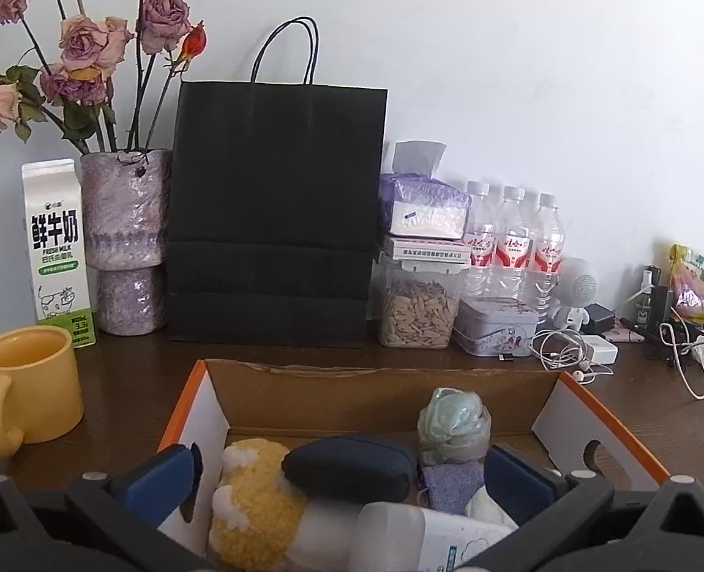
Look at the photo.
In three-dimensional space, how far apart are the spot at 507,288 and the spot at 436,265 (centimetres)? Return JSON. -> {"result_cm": 17.4}
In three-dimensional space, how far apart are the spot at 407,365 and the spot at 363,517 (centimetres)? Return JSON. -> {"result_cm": 35.6}
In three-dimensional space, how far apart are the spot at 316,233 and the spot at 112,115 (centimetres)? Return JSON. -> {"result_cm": 28.6}
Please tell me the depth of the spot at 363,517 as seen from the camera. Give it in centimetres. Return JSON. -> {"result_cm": 20.7}
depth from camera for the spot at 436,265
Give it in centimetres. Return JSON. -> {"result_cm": 55.9}
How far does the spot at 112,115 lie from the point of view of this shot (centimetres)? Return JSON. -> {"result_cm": 45.0}
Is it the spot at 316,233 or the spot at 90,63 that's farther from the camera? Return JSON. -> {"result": "spot at 316,233"}
